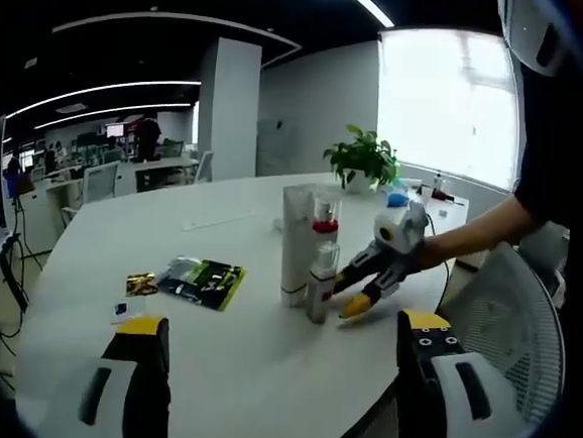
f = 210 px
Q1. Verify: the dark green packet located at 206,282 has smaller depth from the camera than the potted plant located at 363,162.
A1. Yes

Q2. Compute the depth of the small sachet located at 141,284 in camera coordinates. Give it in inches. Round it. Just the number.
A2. 12

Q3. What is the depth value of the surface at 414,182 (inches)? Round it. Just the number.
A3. 60

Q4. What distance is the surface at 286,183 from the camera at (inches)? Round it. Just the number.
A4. 48

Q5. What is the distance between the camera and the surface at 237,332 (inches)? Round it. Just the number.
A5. 10

